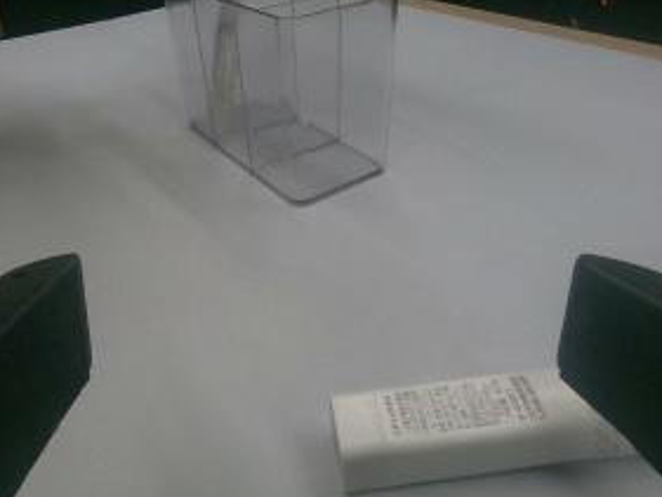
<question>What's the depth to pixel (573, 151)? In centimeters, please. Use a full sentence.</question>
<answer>The distance between the lens and pixel (573, 151) is 29.0 cm.</answer>
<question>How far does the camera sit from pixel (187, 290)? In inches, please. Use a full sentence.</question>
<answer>The estimated depth of pixel (187, 290) from the camera is 7.9 in.</answer>
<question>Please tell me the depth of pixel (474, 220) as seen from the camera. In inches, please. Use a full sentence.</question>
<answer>The distance from the camera to pixel (474, 220) is 9.4 in.</answer>
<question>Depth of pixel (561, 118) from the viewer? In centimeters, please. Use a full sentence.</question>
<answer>The range from the camera to pixel (561, 118) is 32.1 cm.</answer>
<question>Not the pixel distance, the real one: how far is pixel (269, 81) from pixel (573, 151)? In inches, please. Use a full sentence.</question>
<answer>The straight-line distance between pixel (269, 81) and pixel (573, 151) is 6.8 in.</answer>
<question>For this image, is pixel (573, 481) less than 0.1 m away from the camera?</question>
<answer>no</answer>
